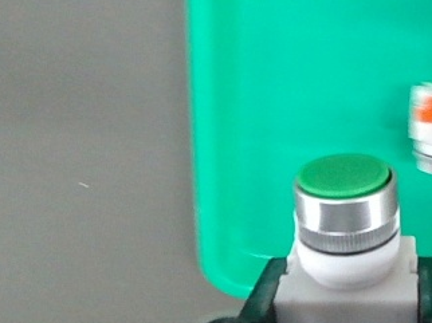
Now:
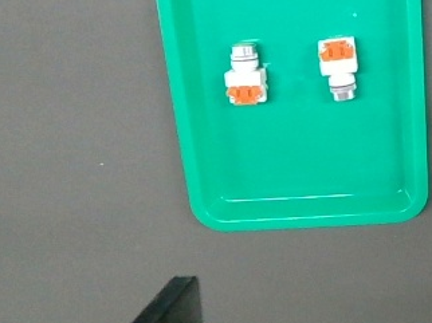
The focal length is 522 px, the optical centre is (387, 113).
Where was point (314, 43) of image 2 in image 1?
[406, 84]
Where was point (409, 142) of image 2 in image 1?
out of view
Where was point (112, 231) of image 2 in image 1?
[90, 263]
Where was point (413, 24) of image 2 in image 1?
out of view
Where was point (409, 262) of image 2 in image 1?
out of view
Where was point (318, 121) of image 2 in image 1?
hidden
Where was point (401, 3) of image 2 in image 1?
out of view
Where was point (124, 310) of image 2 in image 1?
out of view
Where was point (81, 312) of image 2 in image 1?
out of view
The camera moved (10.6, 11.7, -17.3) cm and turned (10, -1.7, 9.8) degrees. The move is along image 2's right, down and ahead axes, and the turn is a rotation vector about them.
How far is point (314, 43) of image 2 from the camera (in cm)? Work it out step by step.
In image 1: (406, 84)
Lens distortion: small
Without the rotation = (406, 84) rotated by (-10, 1.7, -9.8) degrees = (424, 171)
Parallax in y = 171 - 43 = 128 px
Pixels from centre = 171 - 113 = 58 px
Depth = (focal length * move down - pixels from centre * move ahead) / parallax = (522 * 11.7 - 58 * (-17.3)) / 128 = (6107.4 - (-1003.4)) / 128 = 7110.8 / 128 = 55.6 cm
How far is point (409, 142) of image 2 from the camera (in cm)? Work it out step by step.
In image 1: out of view, so can't triangulate
Depth ~ 56.2 cm
